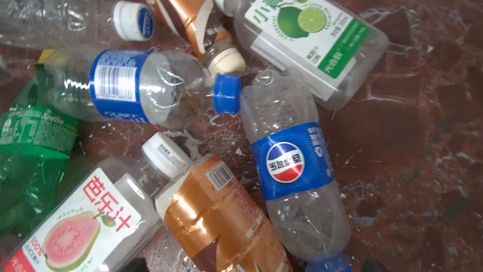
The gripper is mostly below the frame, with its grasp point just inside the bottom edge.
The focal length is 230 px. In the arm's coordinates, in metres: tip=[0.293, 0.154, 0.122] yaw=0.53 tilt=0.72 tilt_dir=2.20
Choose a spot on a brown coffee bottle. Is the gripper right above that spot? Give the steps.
Brown coffee bottle: pixel (225, 232)
Going straight down, the gripper lands at: (256, 242)
Gap right in the image ≈ -0.019 m
Gap up in the image ≈ 0.007 m
Image right, in the arm's axes = (cos(yaw), sin(yaw)) = (cos(0.53), sin(0.53)) = (0.863, 0.506)
Image up, in the arm's axes = (-sin(yaw), cos(yaw)) = (-0.506, 0.863)
Move = gap right × image right + gap up × image up = -0.019 × (0.863, 0.506) + 0.007 × (-0.506, 0.863) = (-0.020, -0.004) m
Target = tip + move = (0.293, 0.154) + (-0.020, -0.004) = (0.273, 0.150) m
Distance to move = √((-0.020)² + (-0.004)²) = 0.02040 m
Lined up (within 0.02 m)? 0.02040 ≥ 0.02, so no
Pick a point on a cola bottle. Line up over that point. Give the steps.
Cola bottle: pixel (294, 171)
Going straight down, the gripper lands at: (256, 242)
Gap right in the image ≈ 0.026 m
Gap up in the image ≈ 0.043 m
Image right, in the arm's axes = (cos(yaw), sin(yaw)) = (cos(0.53), sin(0.53)) = (0.863, 0.506)
Image up, in the arm's axes = (-sin(yaw), cos(yaw)) = (-0.506, 0.863)
Move = gap right × image right + gap up × image up = 0.026 × (0.863, 0.506) + 0.043 × (-0.506, 0.863) = (0.001, 0.050) m
Target = tip + move = (0.293, 0.154) + (0.001, 0.050) = (0.294, 0.204) m
Distance to move = √(0.001² + 0.050²) = 0.050 m
Lined up before moving (within 0.02 m)? 0.050 ≥ 0.02, so no
